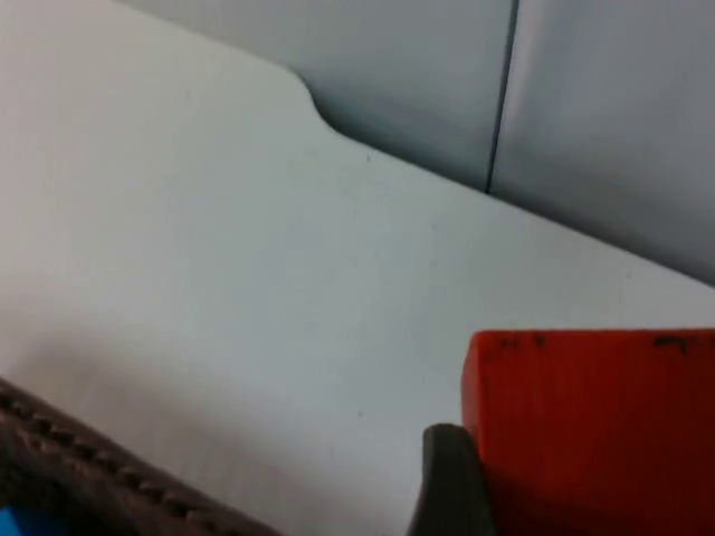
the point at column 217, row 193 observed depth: 39.8 centimeters
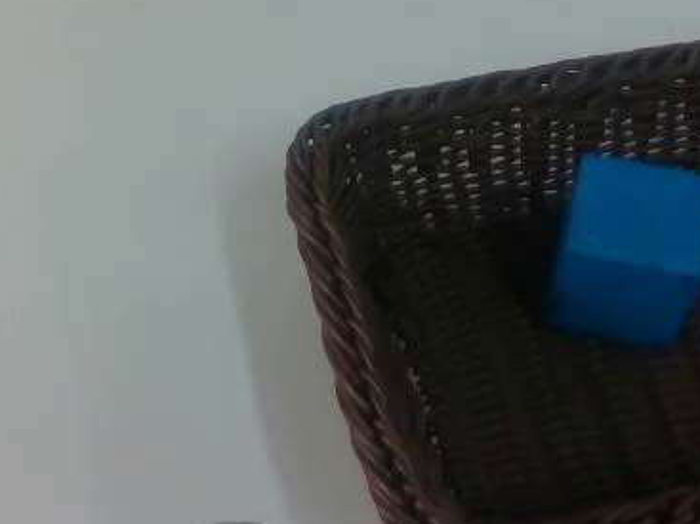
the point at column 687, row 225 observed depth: 43.4 centimeters
